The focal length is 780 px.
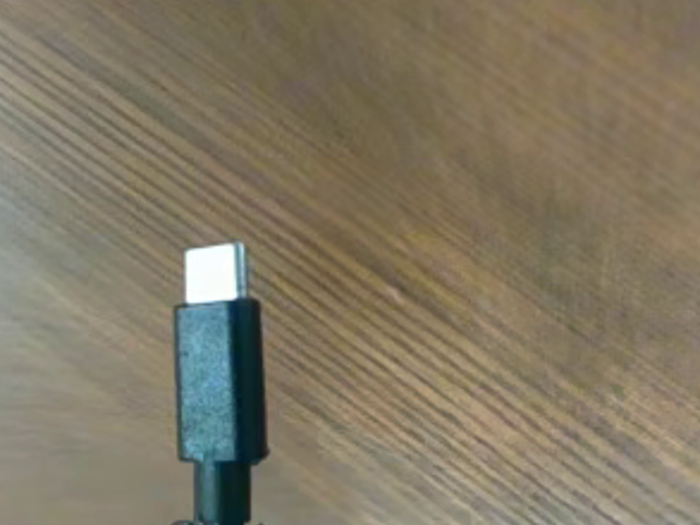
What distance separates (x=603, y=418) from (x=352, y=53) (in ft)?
0.23

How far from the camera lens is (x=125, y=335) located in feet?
0.42

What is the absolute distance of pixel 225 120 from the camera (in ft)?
0.42

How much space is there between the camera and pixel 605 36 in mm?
127

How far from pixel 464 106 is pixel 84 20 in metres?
0.06

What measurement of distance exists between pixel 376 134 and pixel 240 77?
0.02 meters

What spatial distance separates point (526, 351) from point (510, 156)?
0.102ft

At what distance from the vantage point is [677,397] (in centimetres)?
12.9

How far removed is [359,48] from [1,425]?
3.48 inches

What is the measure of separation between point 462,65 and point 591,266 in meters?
0.04

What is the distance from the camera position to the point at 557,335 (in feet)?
0.42

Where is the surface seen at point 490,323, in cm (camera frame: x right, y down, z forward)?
(2.2, 1.0, 12.8)

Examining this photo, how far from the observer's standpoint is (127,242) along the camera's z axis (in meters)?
0.13

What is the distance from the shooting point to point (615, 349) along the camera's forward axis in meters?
0.13

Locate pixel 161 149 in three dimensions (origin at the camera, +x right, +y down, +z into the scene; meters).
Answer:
(-0.032, -0.019, 0.127)

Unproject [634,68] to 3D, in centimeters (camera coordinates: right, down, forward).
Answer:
(4.3, -3.0, 12.7)

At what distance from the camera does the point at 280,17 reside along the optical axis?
0.13m

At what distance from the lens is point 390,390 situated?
12.8cm
